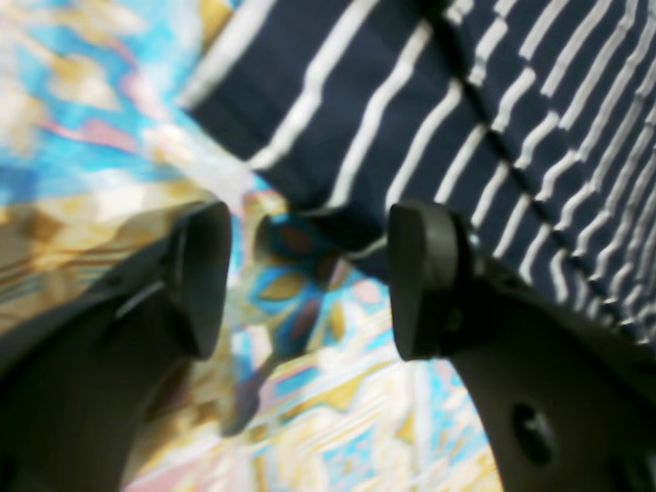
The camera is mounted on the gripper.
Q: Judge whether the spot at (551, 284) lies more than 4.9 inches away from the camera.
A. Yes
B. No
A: A
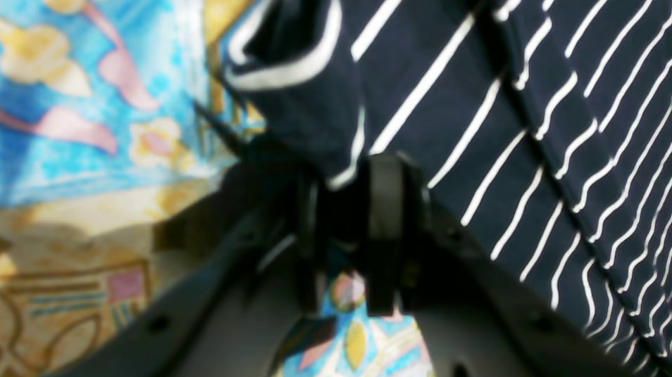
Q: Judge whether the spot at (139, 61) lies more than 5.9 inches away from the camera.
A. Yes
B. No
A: B
